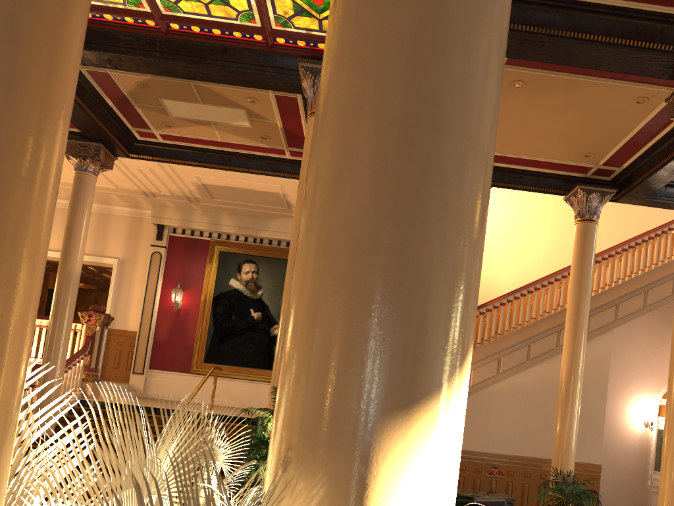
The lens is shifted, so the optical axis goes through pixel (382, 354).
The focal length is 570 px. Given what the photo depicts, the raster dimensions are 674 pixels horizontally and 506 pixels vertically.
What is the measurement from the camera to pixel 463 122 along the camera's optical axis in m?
0.96

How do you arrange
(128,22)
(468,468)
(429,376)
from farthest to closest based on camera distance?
1. (468,468)
2. (128,22)
3. (429,376)

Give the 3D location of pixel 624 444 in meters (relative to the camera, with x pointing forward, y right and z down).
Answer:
(15.07, 6.41, 2.35)

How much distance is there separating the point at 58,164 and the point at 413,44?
0.71 metres

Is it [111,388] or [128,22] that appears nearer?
[128,22]

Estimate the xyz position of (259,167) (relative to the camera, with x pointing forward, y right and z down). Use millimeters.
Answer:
(10296, -2262, -3380)

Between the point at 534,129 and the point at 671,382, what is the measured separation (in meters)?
4.27

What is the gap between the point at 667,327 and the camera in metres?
15.4

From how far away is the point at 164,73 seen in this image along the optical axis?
7.24m

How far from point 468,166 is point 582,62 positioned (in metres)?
6.14

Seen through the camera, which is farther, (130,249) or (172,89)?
(130,249)

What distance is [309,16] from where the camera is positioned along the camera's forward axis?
20.6 ft

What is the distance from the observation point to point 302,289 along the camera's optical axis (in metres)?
0.97

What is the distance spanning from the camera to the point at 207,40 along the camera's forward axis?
6848mm

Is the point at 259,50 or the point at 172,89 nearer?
the point at 259,50

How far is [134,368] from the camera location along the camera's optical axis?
14246 millimetres

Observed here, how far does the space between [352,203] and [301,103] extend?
8.07 meters

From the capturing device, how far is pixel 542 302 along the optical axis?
11.3 m

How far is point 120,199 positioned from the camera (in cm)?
1422

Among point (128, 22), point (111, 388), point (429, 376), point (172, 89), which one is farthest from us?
point (111, 388)

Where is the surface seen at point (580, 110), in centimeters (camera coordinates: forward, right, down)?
(759, 259, -324)

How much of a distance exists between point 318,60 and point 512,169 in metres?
3.97

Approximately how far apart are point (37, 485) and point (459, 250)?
3.80ft
